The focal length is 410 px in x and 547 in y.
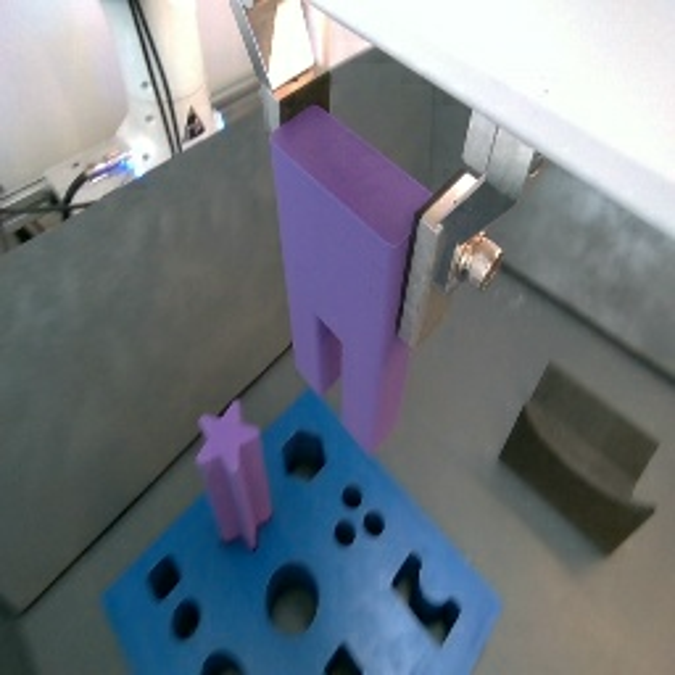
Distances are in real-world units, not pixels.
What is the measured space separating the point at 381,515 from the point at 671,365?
1.363 ft

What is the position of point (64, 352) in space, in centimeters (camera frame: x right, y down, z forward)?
(-24.6, 0.8, 38.1)

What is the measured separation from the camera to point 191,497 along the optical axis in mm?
421

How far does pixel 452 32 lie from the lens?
74 millimetres

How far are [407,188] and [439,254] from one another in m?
0.024

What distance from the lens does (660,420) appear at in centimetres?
48.3

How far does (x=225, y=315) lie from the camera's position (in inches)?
18.62

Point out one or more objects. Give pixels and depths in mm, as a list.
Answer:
- board (172,594): 327 mm
- purple star-topped column (233,475): 274 mm

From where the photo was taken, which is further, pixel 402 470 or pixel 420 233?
pixel 402 470

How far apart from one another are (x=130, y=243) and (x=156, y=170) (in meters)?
0.066

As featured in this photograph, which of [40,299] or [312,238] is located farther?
[40,299]

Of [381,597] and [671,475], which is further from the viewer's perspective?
[671,475]

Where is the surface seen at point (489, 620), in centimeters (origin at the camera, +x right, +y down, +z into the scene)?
(12.5, 16.6, 32.2)

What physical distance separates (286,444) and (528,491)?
25.8cm

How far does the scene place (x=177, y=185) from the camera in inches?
17.45

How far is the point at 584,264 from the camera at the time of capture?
55.8 cm

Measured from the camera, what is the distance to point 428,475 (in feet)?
1.446

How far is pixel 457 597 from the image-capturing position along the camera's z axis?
330 mm
